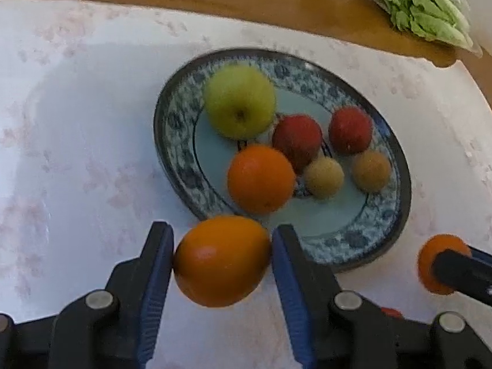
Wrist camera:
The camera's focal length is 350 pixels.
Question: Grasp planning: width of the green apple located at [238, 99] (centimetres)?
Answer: 4.3

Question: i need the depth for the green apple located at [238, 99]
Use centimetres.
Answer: 19.5

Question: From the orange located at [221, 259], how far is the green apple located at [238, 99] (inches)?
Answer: 4.2

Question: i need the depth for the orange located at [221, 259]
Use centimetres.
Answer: 11.0

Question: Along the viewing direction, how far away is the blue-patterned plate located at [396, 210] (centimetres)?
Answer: 20.3

